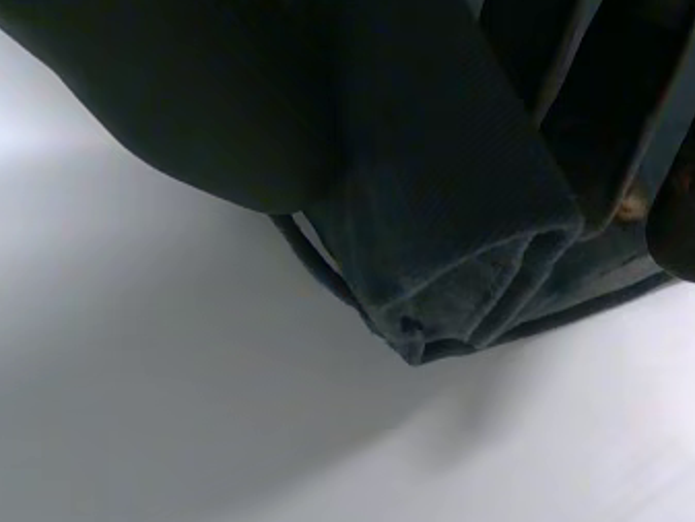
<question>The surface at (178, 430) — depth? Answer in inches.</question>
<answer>6.2 inches</answer>
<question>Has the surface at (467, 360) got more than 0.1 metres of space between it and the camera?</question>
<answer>yes</answer>
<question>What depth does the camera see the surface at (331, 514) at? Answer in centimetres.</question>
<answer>15.8 centimetres</answer>
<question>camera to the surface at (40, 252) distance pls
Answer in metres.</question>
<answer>0.163 metres</answer>
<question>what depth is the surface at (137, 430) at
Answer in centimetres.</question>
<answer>15.5 centimetres</answer>
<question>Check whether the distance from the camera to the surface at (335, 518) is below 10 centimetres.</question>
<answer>no</answer>
